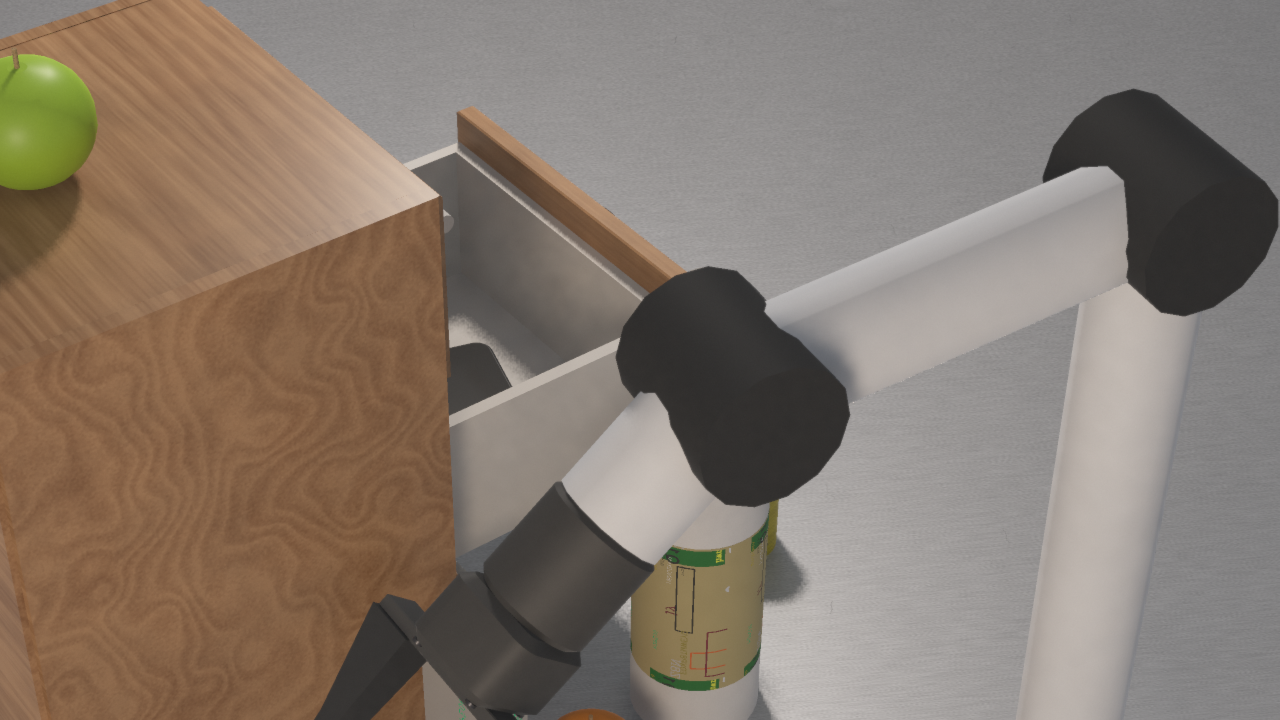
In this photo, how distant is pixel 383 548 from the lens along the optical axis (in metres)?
1.26

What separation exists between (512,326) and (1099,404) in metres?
0.55

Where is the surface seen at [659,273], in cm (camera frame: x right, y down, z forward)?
(1.1, -4.8, 134.3)

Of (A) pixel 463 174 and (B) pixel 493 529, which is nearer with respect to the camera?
(B) pixel 493 529

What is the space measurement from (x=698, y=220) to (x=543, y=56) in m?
0.26

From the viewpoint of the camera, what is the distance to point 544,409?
130.7 centimetres

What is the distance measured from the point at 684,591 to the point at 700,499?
42.9cm

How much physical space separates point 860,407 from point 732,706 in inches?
12.30

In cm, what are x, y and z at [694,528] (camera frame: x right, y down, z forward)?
(2.9, 9.1, 130.3)

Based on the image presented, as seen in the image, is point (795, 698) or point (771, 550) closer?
point (795, 698)

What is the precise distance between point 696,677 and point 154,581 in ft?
1.13

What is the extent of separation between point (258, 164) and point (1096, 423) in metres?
0.43

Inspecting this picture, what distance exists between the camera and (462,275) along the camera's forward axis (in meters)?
1.52

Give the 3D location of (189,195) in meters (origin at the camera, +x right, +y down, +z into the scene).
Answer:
(-0.214, -0.078, 1.151)

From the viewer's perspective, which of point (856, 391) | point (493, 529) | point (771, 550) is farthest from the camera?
point (771, 550)

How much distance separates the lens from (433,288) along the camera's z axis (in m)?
1.18

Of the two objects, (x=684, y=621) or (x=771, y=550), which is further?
(x=771, y=550)

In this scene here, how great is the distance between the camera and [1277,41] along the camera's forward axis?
202.6cm

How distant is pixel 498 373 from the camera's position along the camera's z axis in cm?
143.3

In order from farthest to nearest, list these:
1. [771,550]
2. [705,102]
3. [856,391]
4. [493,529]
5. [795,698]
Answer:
[705,102]
[771,550]
[795,698]
[493,529]
[856,391]

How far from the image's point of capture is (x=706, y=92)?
1.95 metres

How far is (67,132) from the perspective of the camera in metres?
1.12

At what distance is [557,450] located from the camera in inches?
52.44
